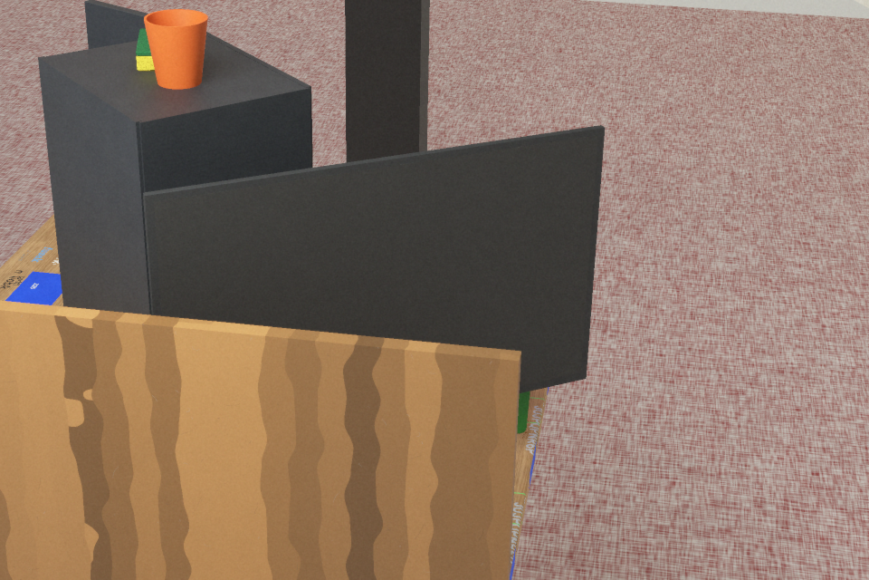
Give the depth of the cup at [177, 46] relative to the camera. Give it in metres. Digits only.

1.74

Give the depth of pixel [561, 357] relative to the camera. Give it in metres. Digits only.

1.88

Give the depth of pixel [62, 89] relative to the camera. Give it in metres. Digits only.

1.83

Give the depth of pixel [333, 159] relative to the camera. Give it in metres. Digits only.

4.71

